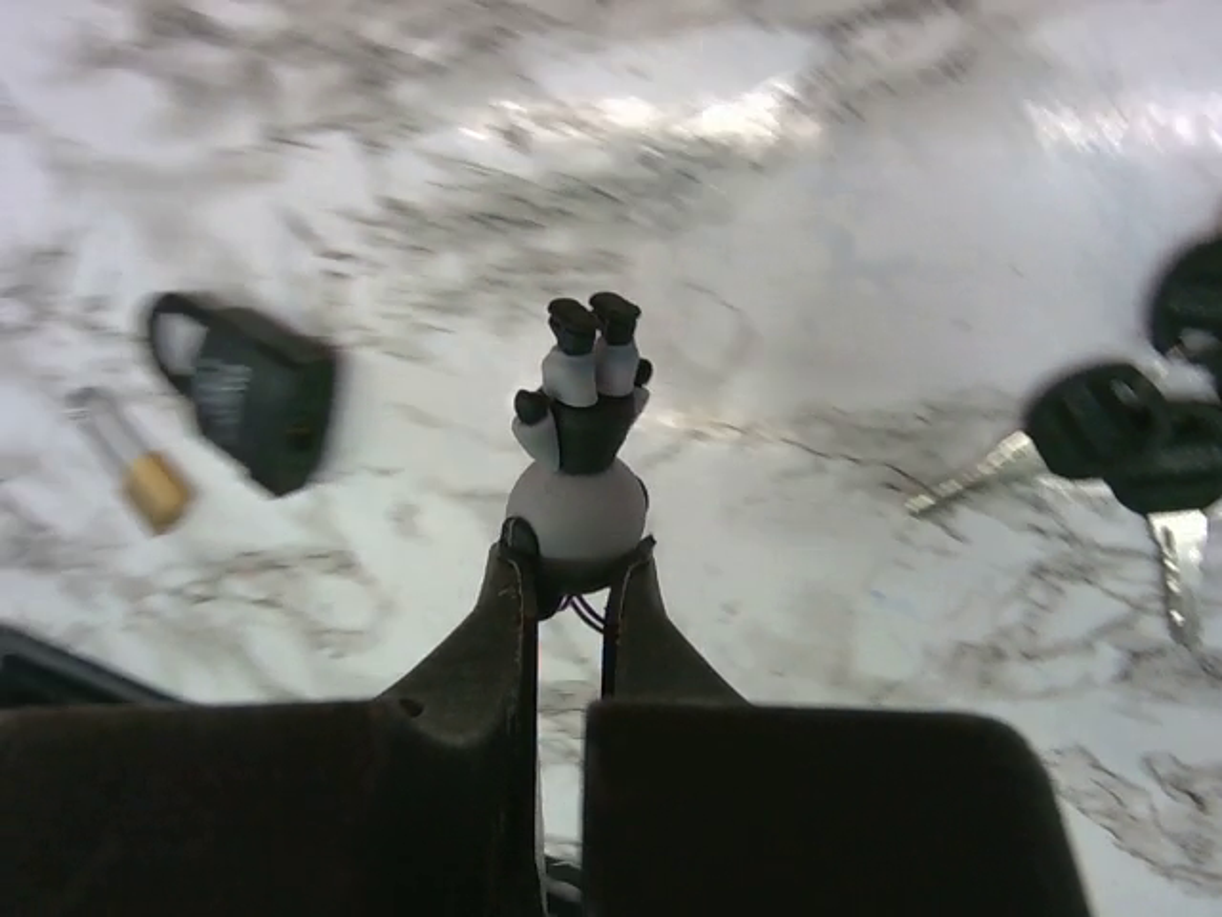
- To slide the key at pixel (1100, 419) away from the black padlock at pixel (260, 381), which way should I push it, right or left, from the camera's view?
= right
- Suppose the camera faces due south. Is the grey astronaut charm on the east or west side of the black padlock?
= west
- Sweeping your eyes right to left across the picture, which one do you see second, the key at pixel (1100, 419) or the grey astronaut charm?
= the grey astronaut charm
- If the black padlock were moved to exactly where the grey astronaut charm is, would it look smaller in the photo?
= no
